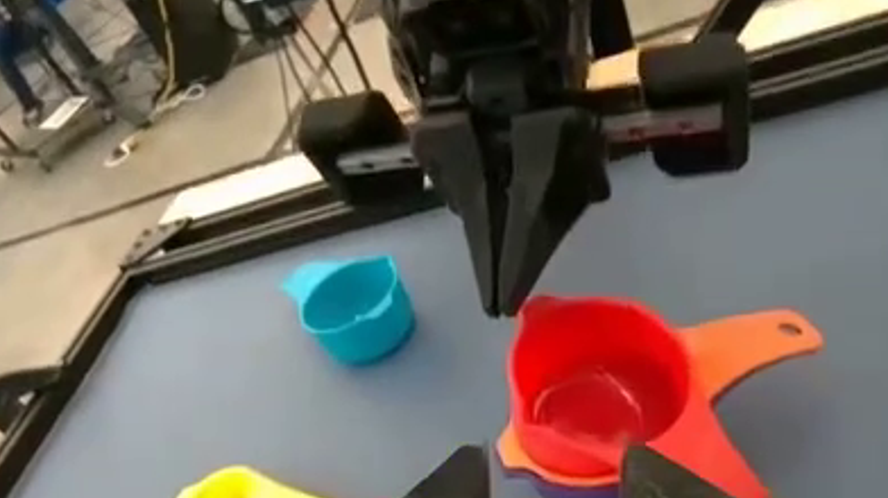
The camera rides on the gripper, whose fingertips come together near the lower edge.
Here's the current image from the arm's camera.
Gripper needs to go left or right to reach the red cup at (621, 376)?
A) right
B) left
A)

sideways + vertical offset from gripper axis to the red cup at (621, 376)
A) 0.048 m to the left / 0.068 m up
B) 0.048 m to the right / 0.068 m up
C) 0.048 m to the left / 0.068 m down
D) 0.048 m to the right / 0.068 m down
D)

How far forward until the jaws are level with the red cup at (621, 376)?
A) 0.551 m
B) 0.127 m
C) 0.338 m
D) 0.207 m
D)

